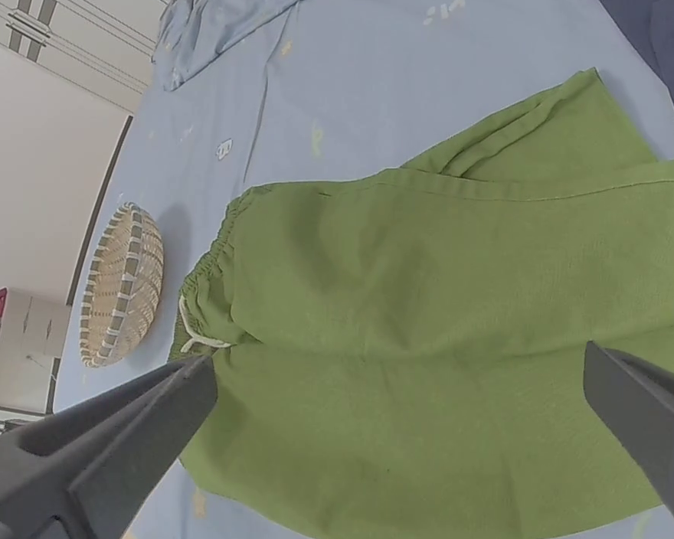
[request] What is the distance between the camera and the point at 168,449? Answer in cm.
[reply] About 8.1 centimetres from the camera.
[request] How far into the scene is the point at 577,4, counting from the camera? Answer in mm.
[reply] About 230 millimetres from the camera.
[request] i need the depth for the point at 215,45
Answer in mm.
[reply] It's 752 millimetres away.
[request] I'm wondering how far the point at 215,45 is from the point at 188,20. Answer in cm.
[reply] That's roughly 33.2 centimetres.
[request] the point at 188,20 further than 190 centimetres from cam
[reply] no
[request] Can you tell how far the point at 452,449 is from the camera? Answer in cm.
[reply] 24.6 centimetres, roughly.
